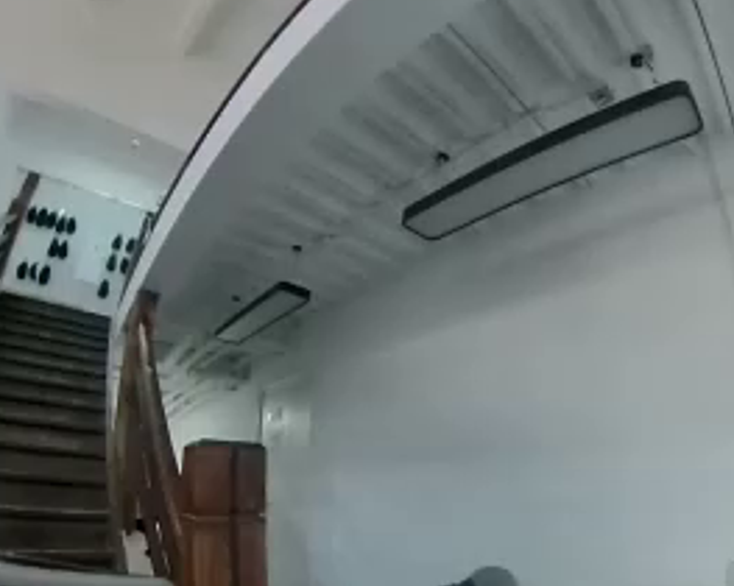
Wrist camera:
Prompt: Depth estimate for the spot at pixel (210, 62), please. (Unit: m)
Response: About 2.62 meters

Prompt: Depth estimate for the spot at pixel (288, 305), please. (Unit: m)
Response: About 2.74 meters

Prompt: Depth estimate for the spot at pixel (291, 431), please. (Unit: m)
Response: About 3.53 meters

